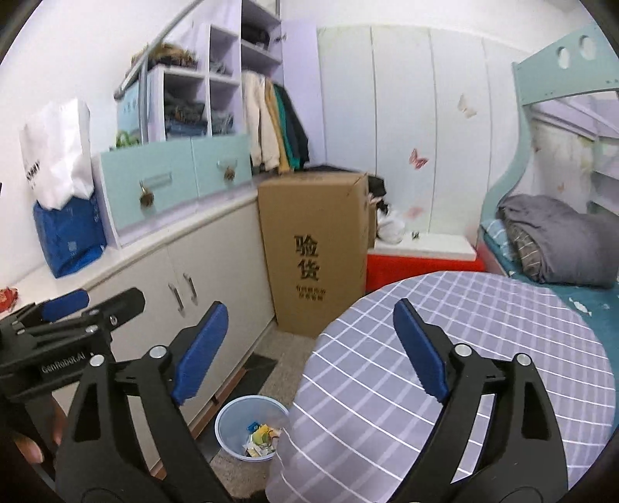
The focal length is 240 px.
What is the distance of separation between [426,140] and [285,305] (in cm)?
130.9

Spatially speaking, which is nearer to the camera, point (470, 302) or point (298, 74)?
point (470, 302)

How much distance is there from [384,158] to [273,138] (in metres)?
0.744

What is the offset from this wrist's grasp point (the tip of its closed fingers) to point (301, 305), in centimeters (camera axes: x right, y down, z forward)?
(-4.8, 30.2, 104.4)

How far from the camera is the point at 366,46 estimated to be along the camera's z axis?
46.17 inches

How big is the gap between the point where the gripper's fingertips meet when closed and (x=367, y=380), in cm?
20.3

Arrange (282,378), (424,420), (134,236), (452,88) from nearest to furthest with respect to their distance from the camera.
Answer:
(424,420), (134,236), (282,378), (452,88)

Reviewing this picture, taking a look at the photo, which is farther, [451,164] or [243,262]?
[451,164]

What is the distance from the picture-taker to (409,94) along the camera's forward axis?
1.224 metres

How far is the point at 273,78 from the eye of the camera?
1.368 metres

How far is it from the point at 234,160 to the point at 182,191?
325 millimetres

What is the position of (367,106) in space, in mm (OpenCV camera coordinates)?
(366, -853, 1349)

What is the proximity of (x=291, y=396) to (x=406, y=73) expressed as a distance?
191.1cm

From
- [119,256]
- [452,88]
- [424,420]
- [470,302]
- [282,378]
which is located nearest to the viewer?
[424,420]

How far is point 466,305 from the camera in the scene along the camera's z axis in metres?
0.359

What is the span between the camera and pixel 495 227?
1.191 m

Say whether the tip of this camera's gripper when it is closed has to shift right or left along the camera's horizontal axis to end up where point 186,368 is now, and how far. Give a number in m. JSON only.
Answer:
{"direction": "left", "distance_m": 0.045}

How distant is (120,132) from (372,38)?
1566 millimetres

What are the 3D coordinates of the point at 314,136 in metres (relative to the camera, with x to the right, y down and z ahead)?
(0.023, -0.671, 1.474)

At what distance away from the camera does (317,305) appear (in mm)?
1137

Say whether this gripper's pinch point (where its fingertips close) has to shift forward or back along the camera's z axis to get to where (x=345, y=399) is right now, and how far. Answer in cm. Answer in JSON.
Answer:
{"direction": "forward", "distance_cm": 10.4}

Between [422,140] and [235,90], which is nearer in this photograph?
[235,90]

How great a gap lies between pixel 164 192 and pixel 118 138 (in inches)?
13.71

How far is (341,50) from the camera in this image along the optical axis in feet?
4.066

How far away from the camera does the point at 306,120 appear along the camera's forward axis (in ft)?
4.733

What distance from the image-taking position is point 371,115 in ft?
4.473

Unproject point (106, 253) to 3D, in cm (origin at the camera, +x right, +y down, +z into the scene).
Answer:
(-61.5, 4.5, 51.9)
